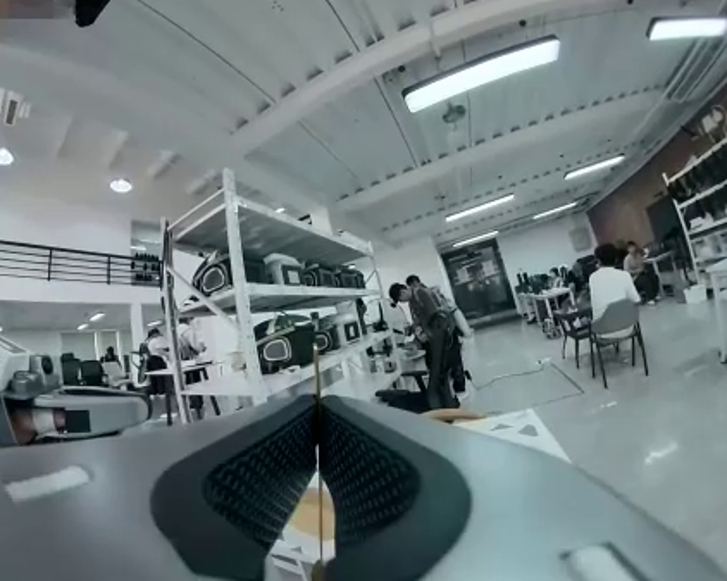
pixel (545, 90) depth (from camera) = 202 cm
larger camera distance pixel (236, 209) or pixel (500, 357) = pixel (500, 357)
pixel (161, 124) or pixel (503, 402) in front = pixel (161, 124)
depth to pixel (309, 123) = 197 cm
